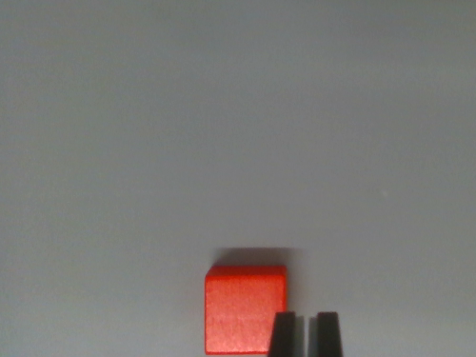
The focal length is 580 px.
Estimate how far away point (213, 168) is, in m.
0.337
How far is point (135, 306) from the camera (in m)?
0.340
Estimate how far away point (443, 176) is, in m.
0.338
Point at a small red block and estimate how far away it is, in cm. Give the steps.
Pixel: (244, 295)
Edges: (205, 310), (285, 310)
Span in pixels = 285 - 205 = 80 px
True span ≈ 4.3 cm
Depth = focal length × true span / span in pixels = 580 × 4.3 / 80 = 31.2 cm
